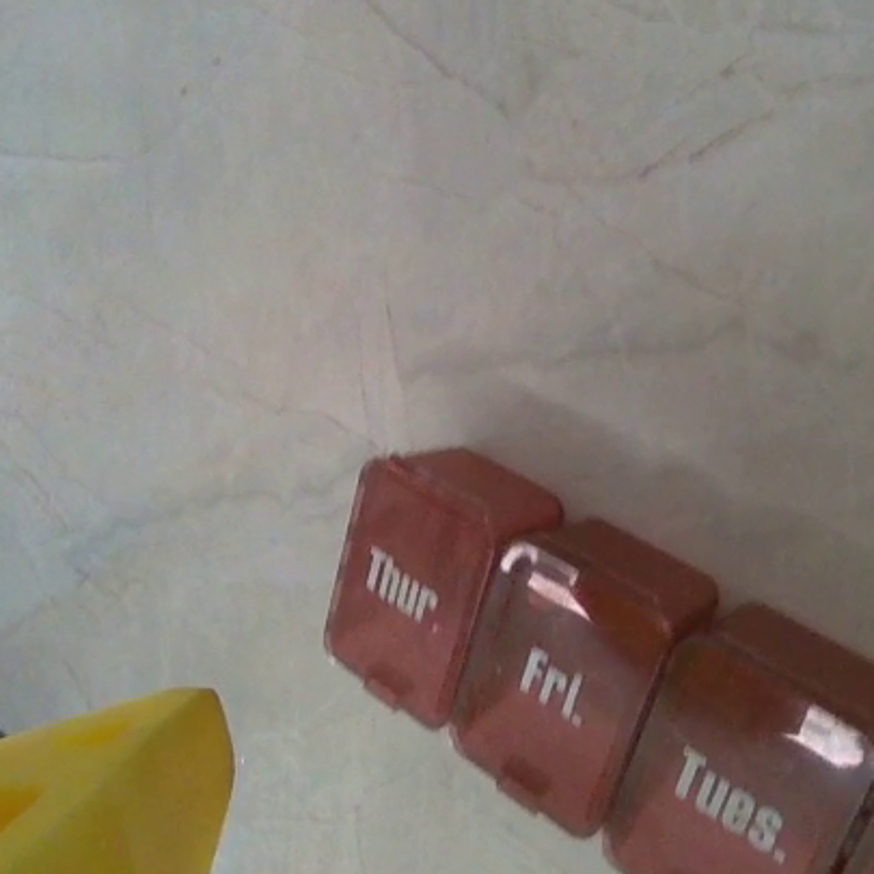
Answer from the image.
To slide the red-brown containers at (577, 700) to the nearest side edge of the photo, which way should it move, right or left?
right
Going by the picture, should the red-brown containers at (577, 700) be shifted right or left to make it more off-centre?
right
